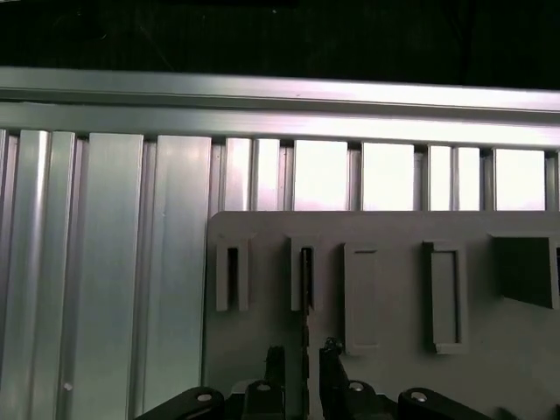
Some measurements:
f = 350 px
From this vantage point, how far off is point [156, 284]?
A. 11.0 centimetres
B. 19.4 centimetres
B
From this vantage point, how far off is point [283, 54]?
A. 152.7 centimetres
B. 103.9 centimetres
B
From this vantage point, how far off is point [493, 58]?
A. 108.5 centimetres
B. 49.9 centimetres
A
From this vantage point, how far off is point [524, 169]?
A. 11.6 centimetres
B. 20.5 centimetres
B
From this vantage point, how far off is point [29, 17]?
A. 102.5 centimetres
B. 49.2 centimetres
A
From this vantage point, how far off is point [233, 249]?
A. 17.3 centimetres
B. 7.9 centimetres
A
